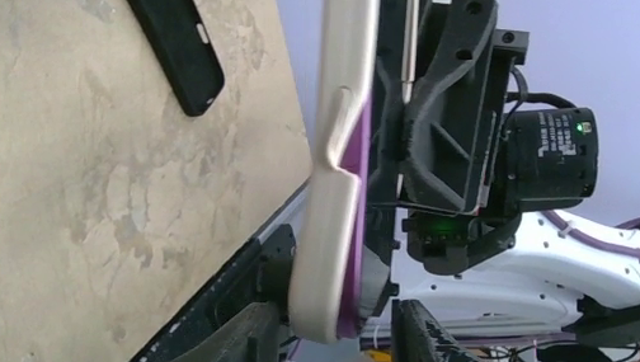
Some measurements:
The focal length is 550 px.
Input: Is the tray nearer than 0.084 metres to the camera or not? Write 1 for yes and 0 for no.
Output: Not in view
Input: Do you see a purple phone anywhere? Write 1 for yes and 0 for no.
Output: 1
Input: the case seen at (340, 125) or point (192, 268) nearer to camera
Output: case seen at (340, 125)
